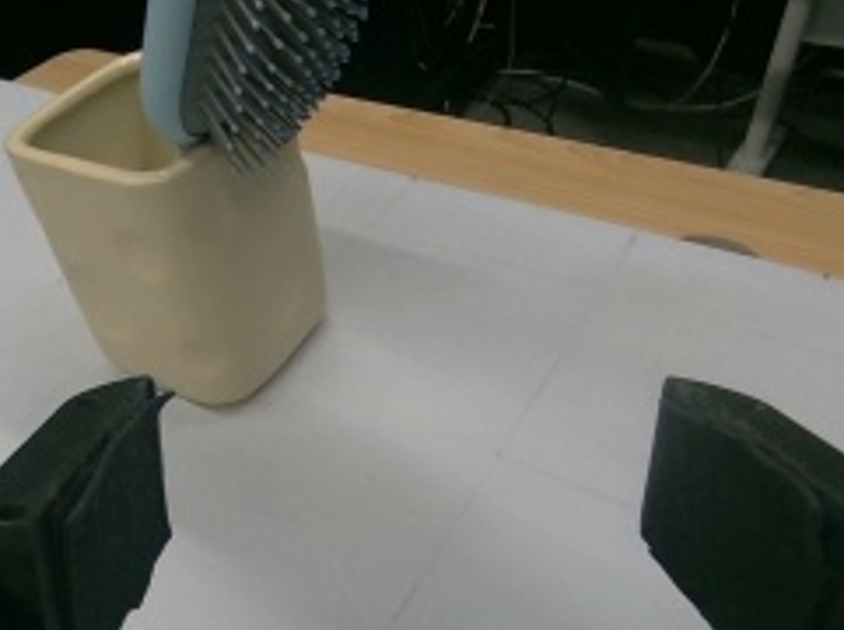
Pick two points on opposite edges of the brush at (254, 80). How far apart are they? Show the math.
Real size: about 5.5 cm
Opposite edges: (141, 80), (334, 80)
Size in pixels = 334 - 141 = 193 px
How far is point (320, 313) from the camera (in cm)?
32.3
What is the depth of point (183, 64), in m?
0.20
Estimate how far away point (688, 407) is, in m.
0.09
